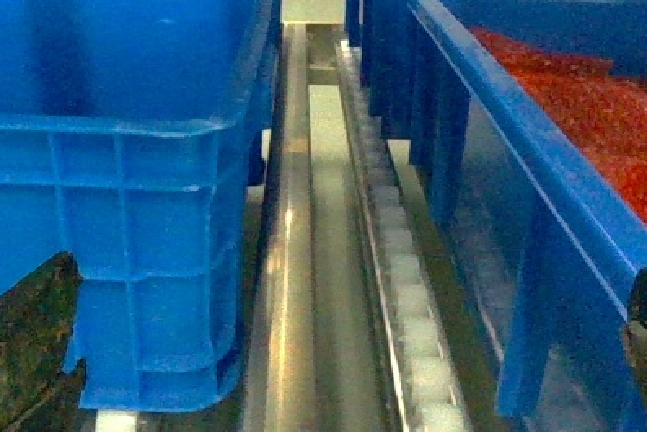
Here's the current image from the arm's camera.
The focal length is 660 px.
* **jaw tips to the blue crate at column 93, row 160 forward along the gripper's pointing direction:** 158 millimeters
* **the blue crate at column 93, row 160 left or right of hand:** Left
